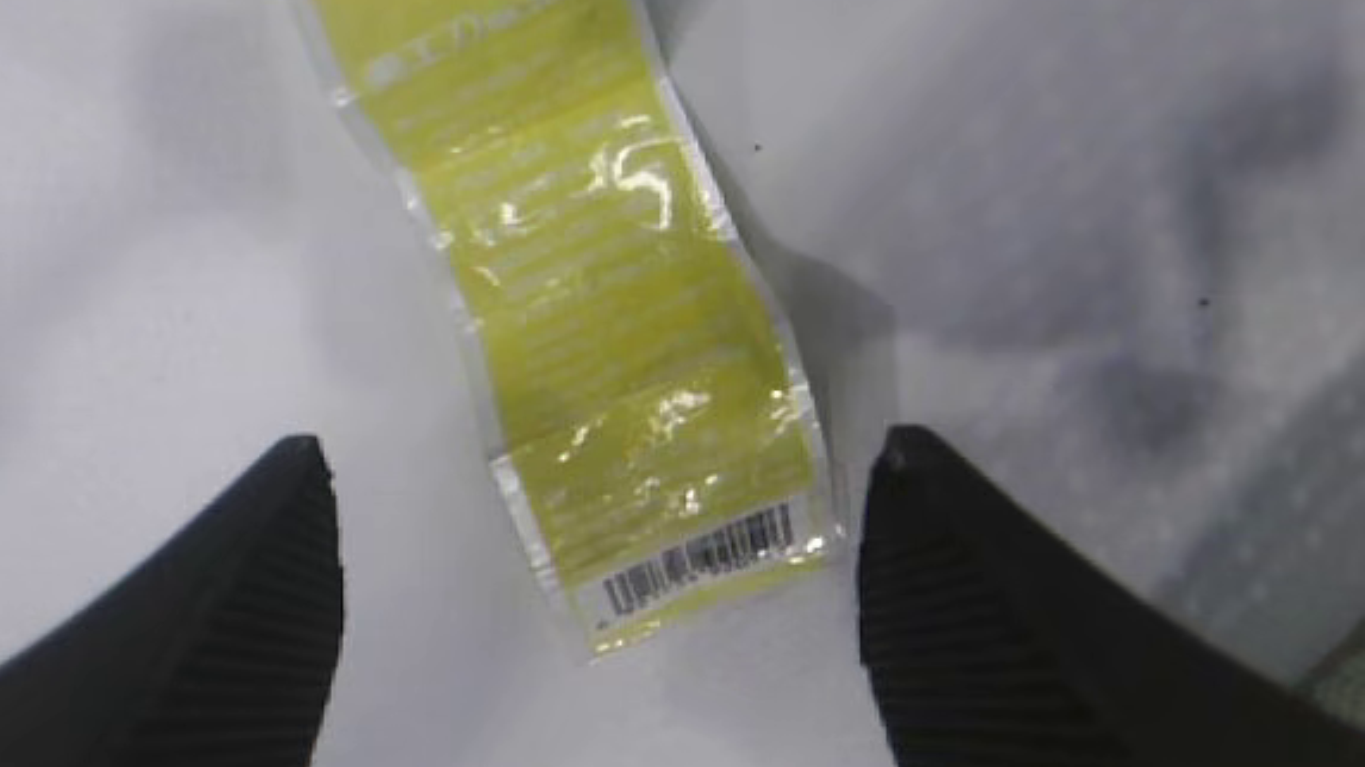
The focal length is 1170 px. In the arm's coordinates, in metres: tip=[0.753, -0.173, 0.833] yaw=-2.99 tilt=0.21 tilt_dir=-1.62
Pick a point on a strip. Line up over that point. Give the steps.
Strip: pixel (558, 222)
Where the gripper would land: (580, 376)
Gap right in the picture: about -0.003 m
Gap up in the picture: about 0.019 m
Picture right, in the arm's axes = (cos(yaw), sin(yaw)) = (cos(-2.99), sin(-2.99)) = (-0.989, -0.151)
Picture up, in the arm's axes = (-sin(yaw), cos(yaw)) = (0.151, -0.989)
Move = gap right * picture right + gap up * picture up = -0.003 * (-0.989, -0.151) + 0.019 * (0.151, -0.989) = (0.006, -0.018) m
Goal = tip + move = (0.753, -0.173) + (0.006, -0.018) = (0.759, -0.191) m
Length of the move = sqrt(0.006^2 + (-0.018)^2) = 0.019 m
Lined up already (within 0.02 m)? 0.019 < 0.02, so yes
